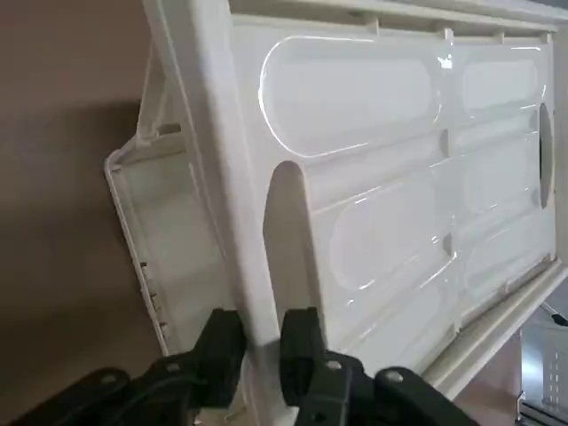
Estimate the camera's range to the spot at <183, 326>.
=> around 35.2 centimetres
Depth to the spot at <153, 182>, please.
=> around 32.4 centimetres
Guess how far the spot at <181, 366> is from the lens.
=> around 10.0 centimetres
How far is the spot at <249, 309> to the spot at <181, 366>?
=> around 2.9 centimetres
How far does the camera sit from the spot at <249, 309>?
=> around 11.9 centimetres
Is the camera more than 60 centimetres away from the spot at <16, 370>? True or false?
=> false
